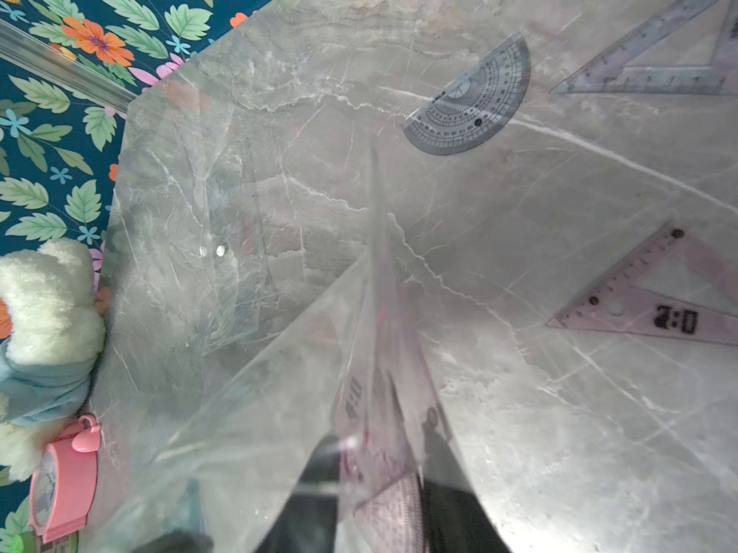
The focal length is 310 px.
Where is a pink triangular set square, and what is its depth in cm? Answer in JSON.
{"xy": [624, 319], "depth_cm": 16.4}
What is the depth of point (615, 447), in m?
0.158
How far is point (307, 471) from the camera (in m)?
0.074
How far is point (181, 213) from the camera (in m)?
0.423
